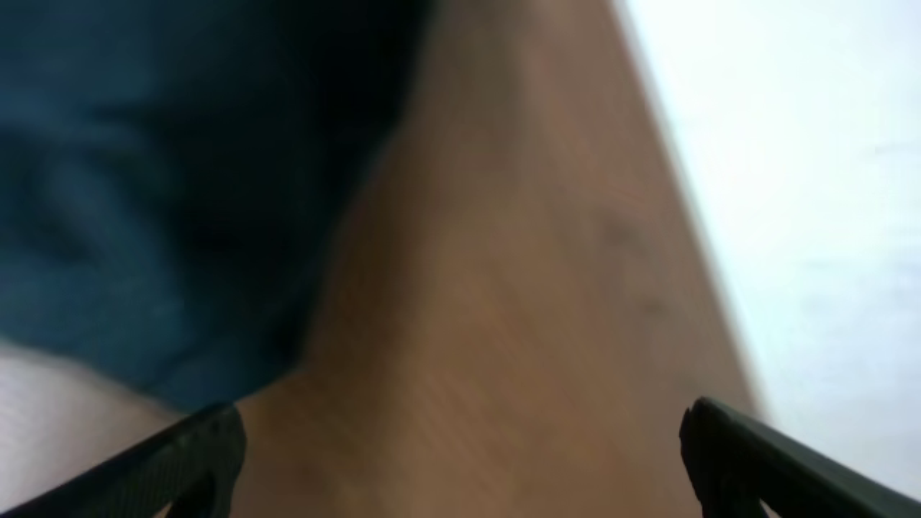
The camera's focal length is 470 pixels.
Input: Should you shift left or right to be lined up with the navy garment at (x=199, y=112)?
Output: Left
Input: What's the remaining forward stroke to the navy garment? Roughly is fine.
Output: Approx. 83 mm
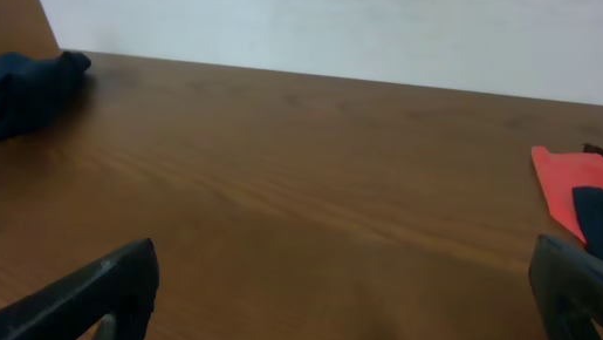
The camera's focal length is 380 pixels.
Input: Should you shift left or right to be lined up with the garment at (x=569, y=171)?
Output: Right
Input: What's the remaining forward stroke to the garment at (x=569, y=171)? Roughly is fine.
Output: Approx. 275 mm
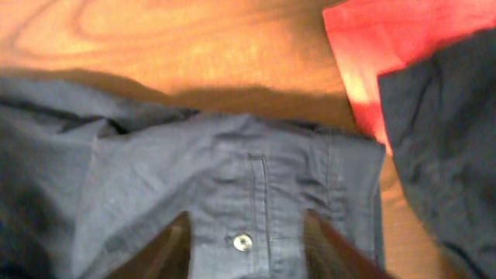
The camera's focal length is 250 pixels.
Input: Should you shift left or right to be lined up with the garment at (x=116, y=162)?
Output: Left
Input: What's the remaining forward stroke to the garment at (x=116, y=162)? Roughly is fine.
Output: Approx. 160 mm
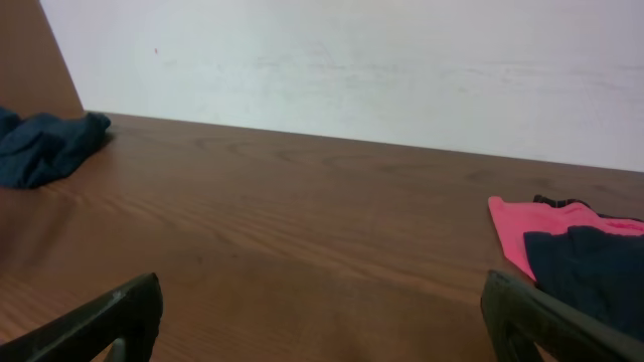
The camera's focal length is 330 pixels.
Input: Should you shift left or right to be lined up with the garment at (x=519, y=217)?
Output: Right
Input: What's the remaining forward stroke to the garment at (x=519, y=217)? Roughly is fine.
Output: Approx. 275 mm
